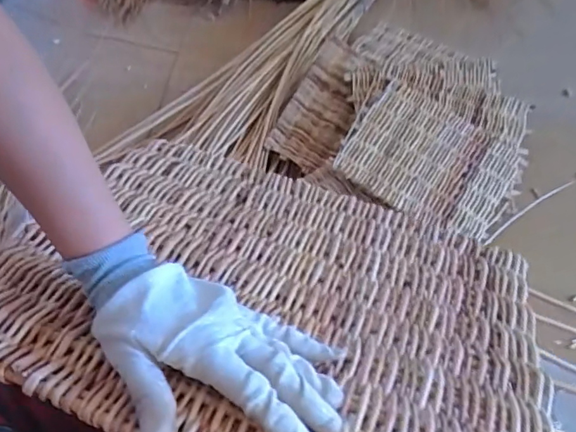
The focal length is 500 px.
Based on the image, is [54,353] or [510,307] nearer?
[54,353]

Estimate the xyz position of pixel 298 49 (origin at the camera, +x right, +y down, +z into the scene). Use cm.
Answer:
(1.0, -38.1, 127.0)

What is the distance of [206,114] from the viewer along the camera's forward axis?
1.141 metres

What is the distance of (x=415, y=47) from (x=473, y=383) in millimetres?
1093

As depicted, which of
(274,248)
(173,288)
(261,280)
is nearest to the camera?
(173,288)

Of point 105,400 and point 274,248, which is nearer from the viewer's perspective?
point 105,400

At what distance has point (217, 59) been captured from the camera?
1293 millimetres

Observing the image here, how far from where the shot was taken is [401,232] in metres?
0.583

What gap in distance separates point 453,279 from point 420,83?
688 millimetres

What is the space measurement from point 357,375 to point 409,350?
64 millimetres

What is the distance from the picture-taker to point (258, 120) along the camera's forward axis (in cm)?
110.8

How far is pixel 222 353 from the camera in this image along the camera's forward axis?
0.982ft

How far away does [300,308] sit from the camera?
0.429 m

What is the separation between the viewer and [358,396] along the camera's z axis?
0.353m

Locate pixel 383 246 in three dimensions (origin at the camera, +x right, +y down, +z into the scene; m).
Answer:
(0.095, 0.035, 0.554)

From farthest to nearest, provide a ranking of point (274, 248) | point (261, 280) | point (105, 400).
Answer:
point (274, 248)
point (261, 280)
point (105, 400)

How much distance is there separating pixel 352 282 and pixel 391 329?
0.071 meters

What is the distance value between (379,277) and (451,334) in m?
0.086

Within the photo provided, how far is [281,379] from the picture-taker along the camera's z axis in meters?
0.307

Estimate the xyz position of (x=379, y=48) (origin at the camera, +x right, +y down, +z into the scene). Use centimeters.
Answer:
(20.1, -38.5, 132.5)

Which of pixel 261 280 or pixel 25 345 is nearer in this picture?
pixel 25 345

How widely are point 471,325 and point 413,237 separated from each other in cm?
13.3

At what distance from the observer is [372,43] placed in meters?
1.349
